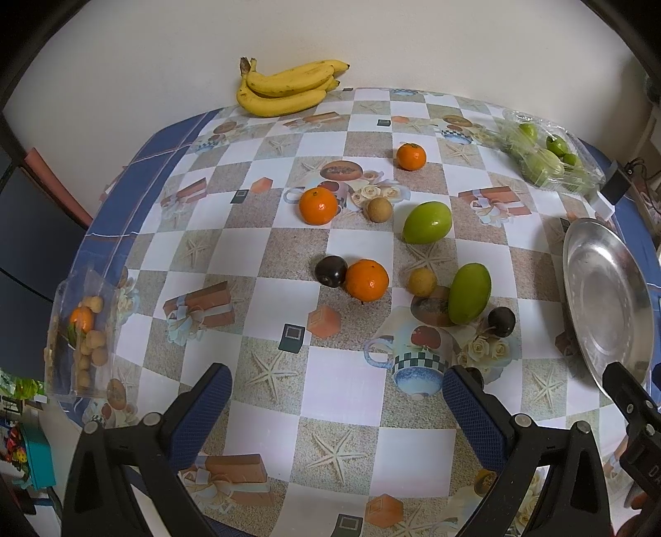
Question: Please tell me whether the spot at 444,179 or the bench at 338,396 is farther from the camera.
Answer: the spot at 444,179

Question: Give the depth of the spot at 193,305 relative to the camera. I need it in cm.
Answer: around 24.4 cm

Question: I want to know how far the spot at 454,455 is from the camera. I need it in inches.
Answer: around 6.3 in

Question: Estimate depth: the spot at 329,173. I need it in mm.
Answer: around 293 mm

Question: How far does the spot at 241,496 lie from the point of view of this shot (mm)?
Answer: around 161 mm

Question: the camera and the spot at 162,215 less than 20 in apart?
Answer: yes

